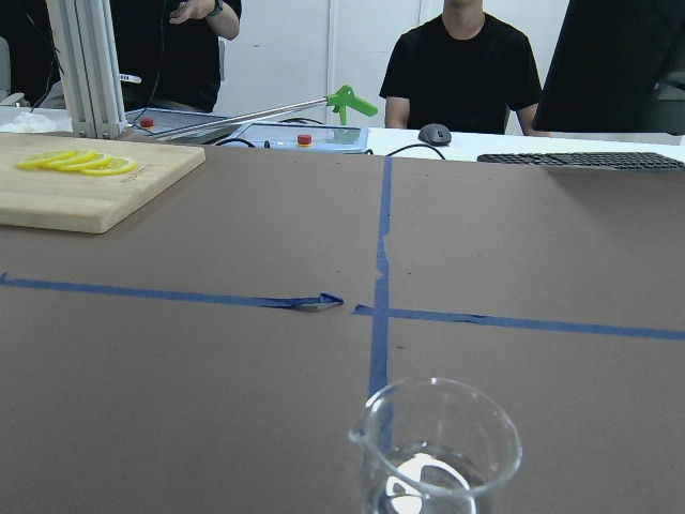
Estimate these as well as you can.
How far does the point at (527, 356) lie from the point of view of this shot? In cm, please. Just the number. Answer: 29.5
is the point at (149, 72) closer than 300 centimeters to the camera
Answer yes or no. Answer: yes
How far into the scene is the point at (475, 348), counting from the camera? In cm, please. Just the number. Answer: 29.9
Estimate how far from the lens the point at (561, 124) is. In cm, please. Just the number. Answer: 71.6
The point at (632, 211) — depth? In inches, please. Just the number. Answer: 20.9
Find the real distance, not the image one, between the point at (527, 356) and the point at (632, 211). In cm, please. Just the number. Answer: 32.7
